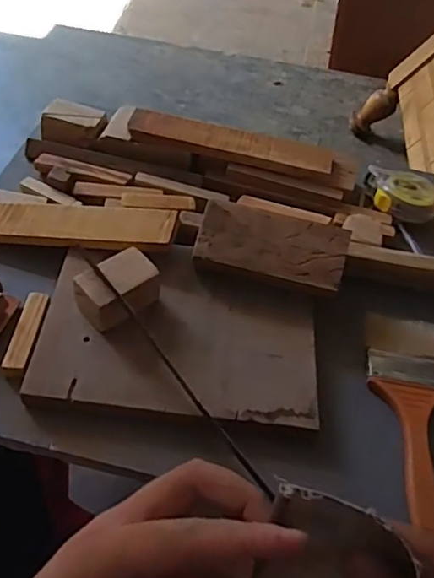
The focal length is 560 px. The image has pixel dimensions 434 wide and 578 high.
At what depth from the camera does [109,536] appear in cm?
24.4

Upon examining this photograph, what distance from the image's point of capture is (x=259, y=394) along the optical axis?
42.9cm

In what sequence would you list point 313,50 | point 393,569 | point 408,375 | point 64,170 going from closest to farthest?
point 393,569
point 408,375
point 64,170
point 313,50

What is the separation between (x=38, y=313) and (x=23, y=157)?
21.5 centimetres

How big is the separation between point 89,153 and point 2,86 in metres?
1.082

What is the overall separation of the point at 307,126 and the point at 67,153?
41.40 inches

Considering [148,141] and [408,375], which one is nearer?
[408,375]

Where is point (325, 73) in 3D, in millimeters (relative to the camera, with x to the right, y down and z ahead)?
(342, -677, 1683)

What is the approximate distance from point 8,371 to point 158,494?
21.2cm

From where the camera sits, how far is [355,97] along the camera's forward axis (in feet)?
5.271

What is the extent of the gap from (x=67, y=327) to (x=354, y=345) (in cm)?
23.6

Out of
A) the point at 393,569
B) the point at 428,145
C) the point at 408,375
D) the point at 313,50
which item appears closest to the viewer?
the point at 393,569

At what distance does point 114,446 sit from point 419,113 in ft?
3.558

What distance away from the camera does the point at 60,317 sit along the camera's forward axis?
45.0cm

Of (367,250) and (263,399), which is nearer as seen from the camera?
(263,399)

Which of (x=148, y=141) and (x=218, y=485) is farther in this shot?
(x=148, y=141)

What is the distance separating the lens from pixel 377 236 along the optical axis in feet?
1.694

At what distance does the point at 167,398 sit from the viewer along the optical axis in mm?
417

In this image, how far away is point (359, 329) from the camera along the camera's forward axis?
482mm

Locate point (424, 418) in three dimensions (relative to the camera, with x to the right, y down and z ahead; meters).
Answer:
(0.157, 0.097, 0.433)

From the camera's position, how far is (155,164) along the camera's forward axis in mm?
568

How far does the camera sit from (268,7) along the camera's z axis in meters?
2.386

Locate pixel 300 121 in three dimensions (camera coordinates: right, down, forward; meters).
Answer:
(0.232, -0.467, 1.509)
